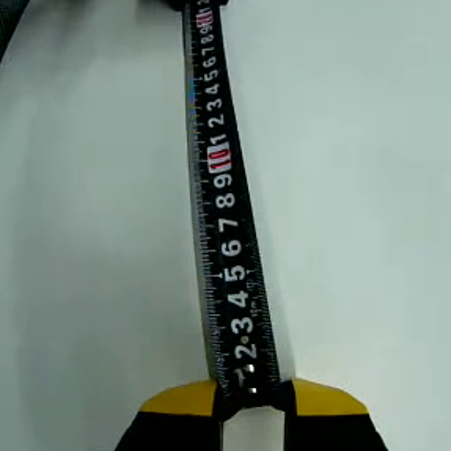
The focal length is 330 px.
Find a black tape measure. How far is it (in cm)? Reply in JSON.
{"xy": [230, 275], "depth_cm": 11.9}
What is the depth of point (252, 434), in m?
0.118
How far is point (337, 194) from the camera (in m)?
0.149
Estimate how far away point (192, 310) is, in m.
0.133
